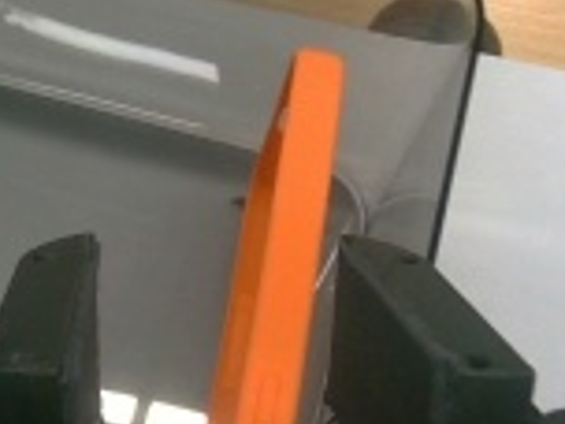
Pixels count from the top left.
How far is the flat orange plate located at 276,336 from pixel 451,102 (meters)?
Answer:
Around 0.058 m.
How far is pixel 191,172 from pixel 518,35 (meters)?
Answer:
Around 0.140 m.
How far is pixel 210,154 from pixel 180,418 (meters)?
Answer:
Around 0.086 m.
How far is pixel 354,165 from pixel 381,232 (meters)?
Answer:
Around 0.027 m.
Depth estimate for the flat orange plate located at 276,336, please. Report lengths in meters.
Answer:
Around 0.157 m.
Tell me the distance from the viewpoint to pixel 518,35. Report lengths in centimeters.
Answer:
Around 32.1 cm.
